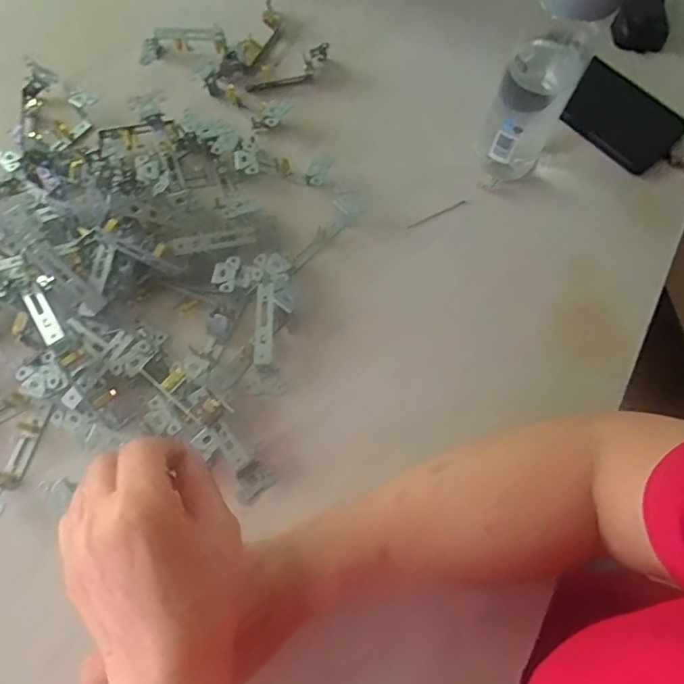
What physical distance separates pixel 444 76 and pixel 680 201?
24.6cm

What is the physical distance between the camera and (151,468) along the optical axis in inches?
10.90

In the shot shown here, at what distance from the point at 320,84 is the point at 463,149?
158mm

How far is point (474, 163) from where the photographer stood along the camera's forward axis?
472mm

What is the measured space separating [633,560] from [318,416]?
24.0 centimetres

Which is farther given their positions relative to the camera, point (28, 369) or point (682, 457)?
point (28, 369)

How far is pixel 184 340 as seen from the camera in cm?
43.5

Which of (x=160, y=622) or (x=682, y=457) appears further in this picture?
(x=682, y=457)

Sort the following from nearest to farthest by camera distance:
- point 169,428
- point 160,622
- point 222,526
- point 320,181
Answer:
point 160,622
point 222,526
point 169,428
point 320,181

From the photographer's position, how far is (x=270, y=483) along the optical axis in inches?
15.75

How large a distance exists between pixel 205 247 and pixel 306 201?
10.3 centimetres

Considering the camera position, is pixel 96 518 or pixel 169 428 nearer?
pixel 96 518

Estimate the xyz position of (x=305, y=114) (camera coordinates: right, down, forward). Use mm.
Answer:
(-34, -217, 503)

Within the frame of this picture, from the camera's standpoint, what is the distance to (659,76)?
1.788 ft

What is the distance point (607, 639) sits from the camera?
24.8cm

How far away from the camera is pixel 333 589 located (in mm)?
345

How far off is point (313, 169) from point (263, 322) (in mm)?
151

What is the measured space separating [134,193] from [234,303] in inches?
5.17

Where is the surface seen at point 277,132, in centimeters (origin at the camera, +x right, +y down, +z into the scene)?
(-6.1, -19.8, 49.8)

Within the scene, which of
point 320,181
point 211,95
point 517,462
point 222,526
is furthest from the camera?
point 211,95

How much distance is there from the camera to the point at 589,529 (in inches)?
12.82

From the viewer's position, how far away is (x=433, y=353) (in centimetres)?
48.7

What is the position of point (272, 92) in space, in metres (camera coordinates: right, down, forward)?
(-0.068, -0.245, 0.517)
